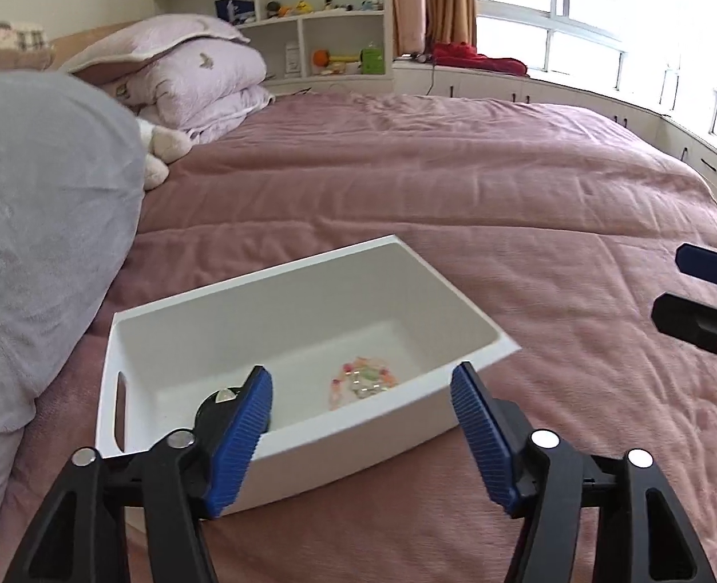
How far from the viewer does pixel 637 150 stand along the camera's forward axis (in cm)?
68.4

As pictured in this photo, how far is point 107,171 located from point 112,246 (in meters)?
0.100

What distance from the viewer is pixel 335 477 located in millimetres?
242

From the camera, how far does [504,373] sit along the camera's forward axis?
316 mm

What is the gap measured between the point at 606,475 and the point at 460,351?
0.230 meters

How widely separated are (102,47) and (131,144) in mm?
612

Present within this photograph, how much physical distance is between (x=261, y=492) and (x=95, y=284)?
34.3 centimetres

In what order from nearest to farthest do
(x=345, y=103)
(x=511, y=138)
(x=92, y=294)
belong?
(x=92, y=294)
(x=511, y=138)
(x=345, y=103)

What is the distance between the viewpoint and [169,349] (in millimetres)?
299

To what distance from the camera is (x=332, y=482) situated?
0.246 m

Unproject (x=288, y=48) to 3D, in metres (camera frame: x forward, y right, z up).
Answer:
(1.284, -0.315, 1.087)

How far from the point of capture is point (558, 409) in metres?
0.272

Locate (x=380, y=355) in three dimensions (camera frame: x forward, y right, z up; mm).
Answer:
(359, 22, -67)

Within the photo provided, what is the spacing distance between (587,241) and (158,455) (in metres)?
0.569

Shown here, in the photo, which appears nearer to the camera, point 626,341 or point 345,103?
point 626,341

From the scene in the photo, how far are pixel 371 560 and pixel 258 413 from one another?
18.4 centimetres

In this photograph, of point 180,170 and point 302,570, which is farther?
point 180,170

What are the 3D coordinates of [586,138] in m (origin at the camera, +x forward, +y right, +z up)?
(0.841, 0.706, 0.465)

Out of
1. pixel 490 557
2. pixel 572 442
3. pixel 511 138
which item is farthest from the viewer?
pixel 511 138

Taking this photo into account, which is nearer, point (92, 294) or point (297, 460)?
point (297, 460)

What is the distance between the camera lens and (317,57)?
4.266 ft

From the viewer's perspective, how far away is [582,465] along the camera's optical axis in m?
0.060

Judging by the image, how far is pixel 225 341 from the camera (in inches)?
12.70
